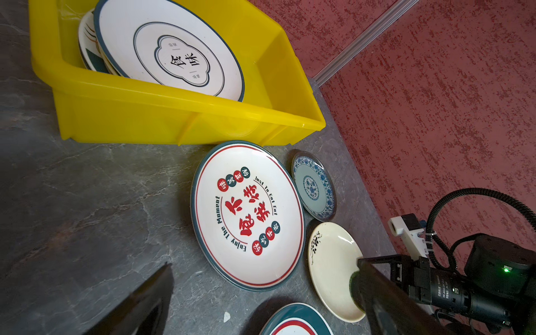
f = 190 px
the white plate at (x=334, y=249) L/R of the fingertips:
right
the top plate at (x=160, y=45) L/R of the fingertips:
left
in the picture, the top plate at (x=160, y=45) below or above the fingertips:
above
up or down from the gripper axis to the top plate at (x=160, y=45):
up
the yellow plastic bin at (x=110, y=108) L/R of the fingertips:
left
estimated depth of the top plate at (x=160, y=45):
0.25 m
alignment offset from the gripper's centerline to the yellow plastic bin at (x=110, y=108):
left 0.12 m, up 0.06 m
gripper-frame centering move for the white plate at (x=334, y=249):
right 0.14 m, down 0.23 m
